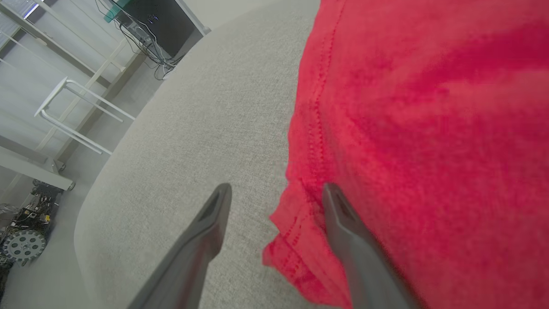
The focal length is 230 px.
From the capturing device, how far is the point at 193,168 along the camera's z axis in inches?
7.82

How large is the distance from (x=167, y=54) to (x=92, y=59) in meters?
1.138

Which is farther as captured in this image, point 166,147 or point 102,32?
point 102,32

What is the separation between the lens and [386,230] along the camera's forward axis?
0.242 feet

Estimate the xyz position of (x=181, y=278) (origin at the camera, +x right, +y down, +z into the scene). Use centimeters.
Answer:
(-2.6, 3.4, 6.0)

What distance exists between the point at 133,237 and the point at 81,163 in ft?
7.806

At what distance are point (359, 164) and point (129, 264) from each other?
0.218 m

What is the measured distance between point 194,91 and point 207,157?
0.446 feet

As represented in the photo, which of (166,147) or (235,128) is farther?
(166,147)

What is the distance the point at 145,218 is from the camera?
0.208 metres

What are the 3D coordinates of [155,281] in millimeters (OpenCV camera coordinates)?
(-32, 34, 58)

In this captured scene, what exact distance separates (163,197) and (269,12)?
27.7cm

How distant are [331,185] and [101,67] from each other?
3.007 metres

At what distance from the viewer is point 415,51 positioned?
76 millimetres

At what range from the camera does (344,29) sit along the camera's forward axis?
100 mm

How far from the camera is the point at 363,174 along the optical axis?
0.255 ft

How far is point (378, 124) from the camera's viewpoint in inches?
3.11

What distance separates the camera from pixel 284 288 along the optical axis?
0.104 metres

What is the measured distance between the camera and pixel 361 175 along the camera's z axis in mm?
78

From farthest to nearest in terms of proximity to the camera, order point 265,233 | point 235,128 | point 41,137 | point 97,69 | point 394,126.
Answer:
point 97,69 > point 41,137 > point 235,128 > point 265,233 > point 394,126

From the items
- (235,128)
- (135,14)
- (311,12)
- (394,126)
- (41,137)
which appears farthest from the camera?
(41,137)

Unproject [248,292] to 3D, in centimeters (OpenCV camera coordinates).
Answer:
(-1.4, 7.2, 11.4)

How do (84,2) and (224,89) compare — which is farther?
(84,2)
